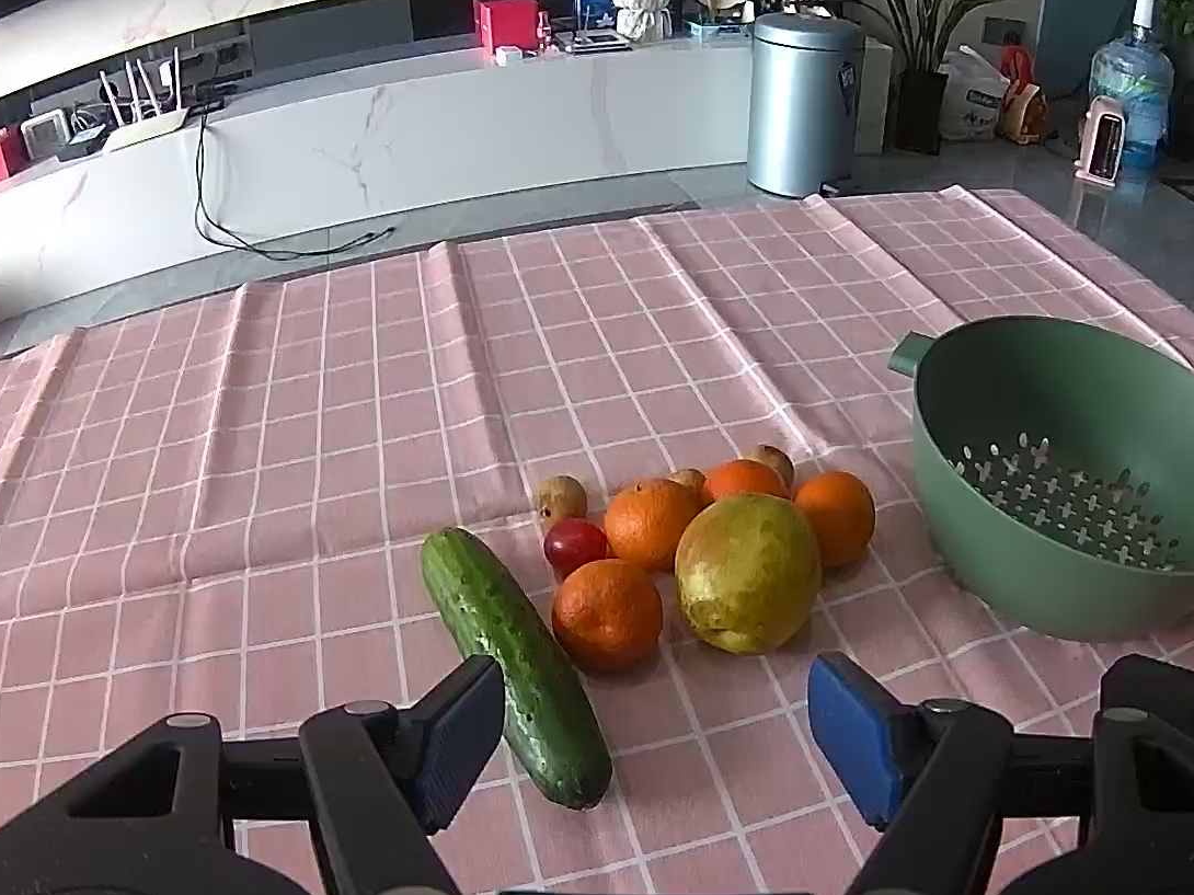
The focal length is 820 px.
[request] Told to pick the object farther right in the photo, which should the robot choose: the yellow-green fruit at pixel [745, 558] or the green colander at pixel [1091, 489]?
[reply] the green colander
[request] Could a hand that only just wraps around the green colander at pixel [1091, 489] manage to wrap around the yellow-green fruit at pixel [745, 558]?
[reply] yes
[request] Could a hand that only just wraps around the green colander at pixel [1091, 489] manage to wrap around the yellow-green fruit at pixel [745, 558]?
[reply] yes
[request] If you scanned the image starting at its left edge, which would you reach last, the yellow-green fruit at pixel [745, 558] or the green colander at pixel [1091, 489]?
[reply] the green colander
